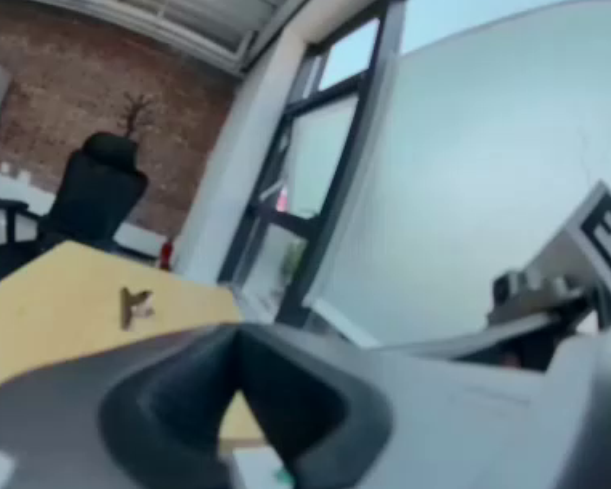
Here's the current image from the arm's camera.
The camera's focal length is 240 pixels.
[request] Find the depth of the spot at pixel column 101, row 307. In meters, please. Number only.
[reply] 0.41
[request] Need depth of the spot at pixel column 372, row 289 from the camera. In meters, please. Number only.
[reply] 0.98
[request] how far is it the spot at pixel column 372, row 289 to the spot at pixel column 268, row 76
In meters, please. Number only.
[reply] 1.75
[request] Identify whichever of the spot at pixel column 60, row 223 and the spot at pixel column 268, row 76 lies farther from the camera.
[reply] spot at pixel column 268, row 76
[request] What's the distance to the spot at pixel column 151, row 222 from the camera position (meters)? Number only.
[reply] 2.44
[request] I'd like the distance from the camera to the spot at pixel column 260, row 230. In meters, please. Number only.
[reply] 1.93
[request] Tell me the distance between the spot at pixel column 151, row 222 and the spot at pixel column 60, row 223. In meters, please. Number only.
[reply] 1.68
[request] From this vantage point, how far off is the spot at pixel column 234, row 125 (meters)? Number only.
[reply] 1.99
